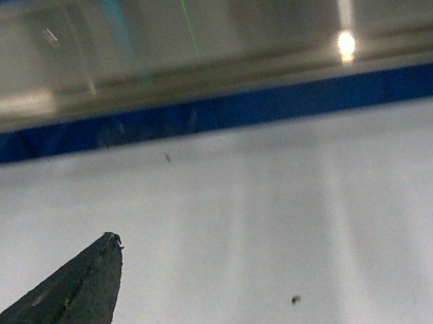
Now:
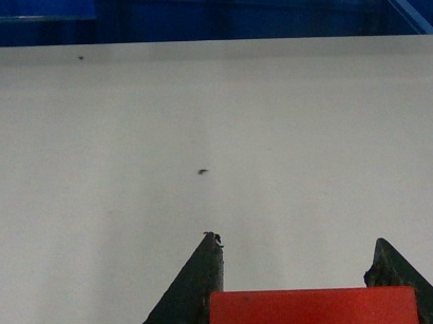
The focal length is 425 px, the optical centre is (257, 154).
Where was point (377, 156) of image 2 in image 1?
out of view
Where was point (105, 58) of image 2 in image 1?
[190, 155]
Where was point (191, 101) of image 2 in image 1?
[279, 202]
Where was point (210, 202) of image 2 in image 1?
out of view
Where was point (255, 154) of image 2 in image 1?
[354, 270]
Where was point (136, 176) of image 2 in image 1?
[226, 305]
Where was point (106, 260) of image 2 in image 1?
out of view
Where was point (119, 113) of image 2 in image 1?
[206, 222]
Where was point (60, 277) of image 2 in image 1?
out of view
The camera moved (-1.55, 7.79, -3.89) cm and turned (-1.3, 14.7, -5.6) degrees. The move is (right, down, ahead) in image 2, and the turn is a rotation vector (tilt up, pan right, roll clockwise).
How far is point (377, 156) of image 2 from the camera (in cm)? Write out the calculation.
Same point in image 1: out of view, so can't triangulate
Depth ≈ 35.0 cm
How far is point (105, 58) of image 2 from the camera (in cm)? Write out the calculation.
Same point in image 1: (190, 155)
Lens distortion: small
Without the rotation = (190, 155) rotated by (1.3, -14.7, 5.6) degrees = (72, 132)
Parallax in y = 132 - 58 = 74 px
Pixels from centre = 132 - 154 = -22 px
Depth = (focal length * move down - pixels from centre * move ahead) / parallax = (425 * 7.79 - (-22) * (-3.89)) / 74 = (3310.75 - 85.58) / 74 = 3225.17 / 74 = 43.6 cm
